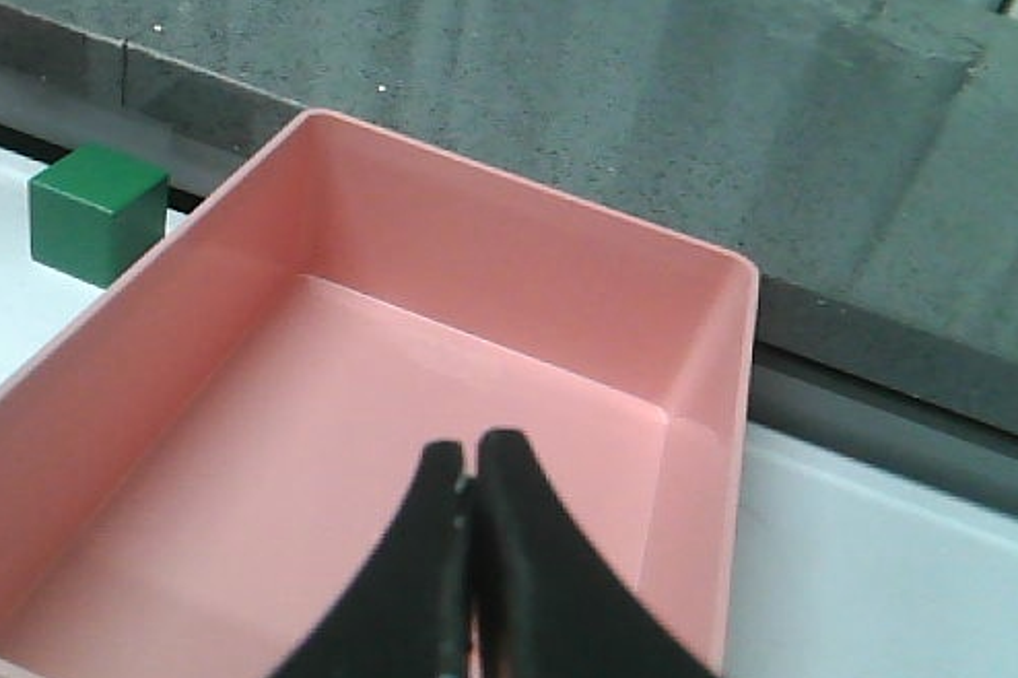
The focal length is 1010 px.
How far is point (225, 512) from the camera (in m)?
0.42
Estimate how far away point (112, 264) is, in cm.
52.0
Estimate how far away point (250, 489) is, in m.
0.43
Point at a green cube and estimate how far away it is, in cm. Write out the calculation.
Pixel: (99, 198)
Edge pixels: (70, 272), (117, 153)
Apparent span = √((117 − 70)² + (272 − 153)²) = 128 px
True span ≈ 6.6 cm
Distance from the camera = focal length × true span ÷ apparent span = 1010 × 6.6 ÷ 128 = 52.1 cm
